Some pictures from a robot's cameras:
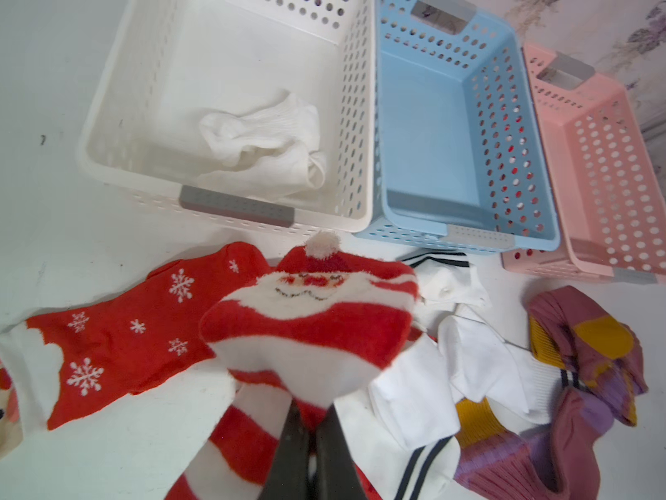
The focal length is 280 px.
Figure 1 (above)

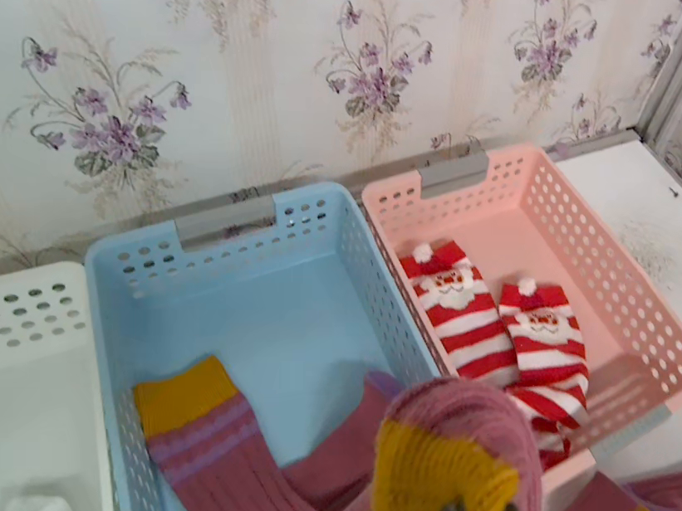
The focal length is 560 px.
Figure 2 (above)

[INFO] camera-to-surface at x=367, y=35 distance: 0.530 m
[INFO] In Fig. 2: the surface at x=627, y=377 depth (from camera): 0.502 m
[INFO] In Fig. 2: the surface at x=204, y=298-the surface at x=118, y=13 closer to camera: The surface at x=118, y=13
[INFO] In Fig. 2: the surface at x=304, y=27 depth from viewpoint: 0.505 m
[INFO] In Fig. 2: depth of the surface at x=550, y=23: 0.585 m
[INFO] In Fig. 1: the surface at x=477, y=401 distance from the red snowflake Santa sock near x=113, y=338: 0.341 m
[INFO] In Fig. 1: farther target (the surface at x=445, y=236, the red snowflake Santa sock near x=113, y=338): The surface at x=445, y=236
